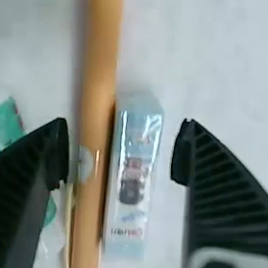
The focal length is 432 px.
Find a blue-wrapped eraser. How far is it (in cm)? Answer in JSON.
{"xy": [132, 175], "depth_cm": 15.2}
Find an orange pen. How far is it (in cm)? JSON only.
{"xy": [97, 74], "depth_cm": 14.9}
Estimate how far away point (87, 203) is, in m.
0.16
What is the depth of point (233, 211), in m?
0.10
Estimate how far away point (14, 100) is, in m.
0.16
